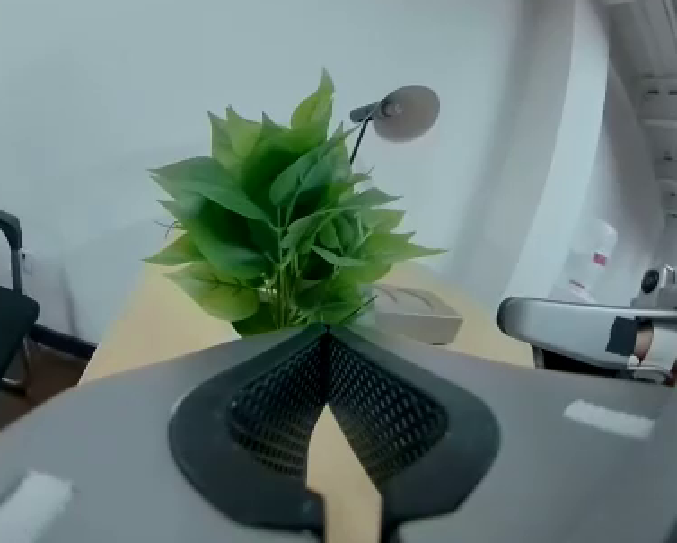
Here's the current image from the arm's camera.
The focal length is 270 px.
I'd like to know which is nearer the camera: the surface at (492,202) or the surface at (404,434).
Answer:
the surface at (404,434)
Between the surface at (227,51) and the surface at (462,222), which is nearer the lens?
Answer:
the surface at (227,51)
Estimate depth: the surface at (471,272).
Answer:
1.311 m
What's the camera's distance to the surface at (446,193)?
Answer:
1.097 m
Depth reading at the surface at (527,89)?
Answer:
1.027 m
